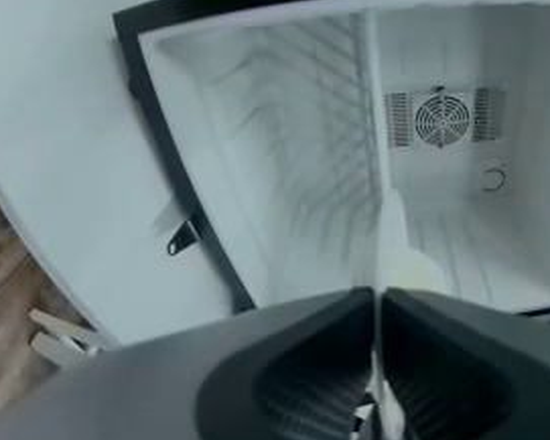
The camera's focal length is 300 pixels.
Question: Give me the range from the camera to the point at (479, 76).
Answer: 0.310 meters

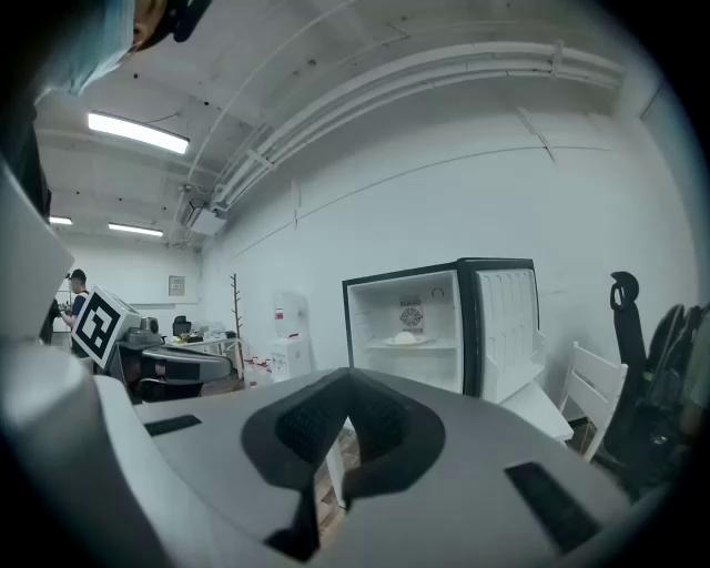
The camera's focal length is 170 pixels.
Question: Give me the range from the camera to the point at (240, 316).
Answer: 2.310 meters

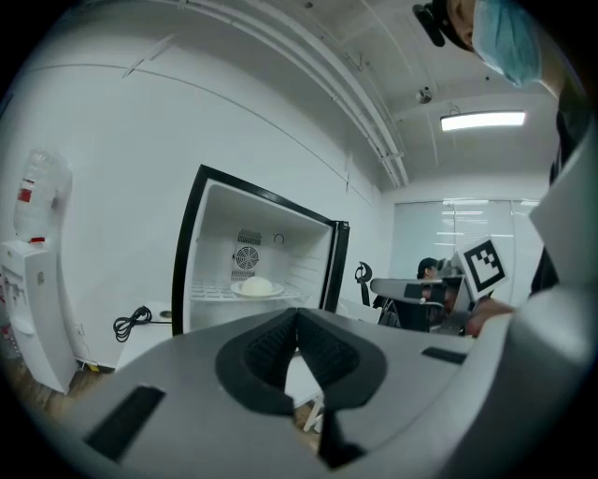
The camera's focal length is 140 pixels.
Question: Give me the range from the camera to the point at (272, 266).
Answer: 0.551 meters

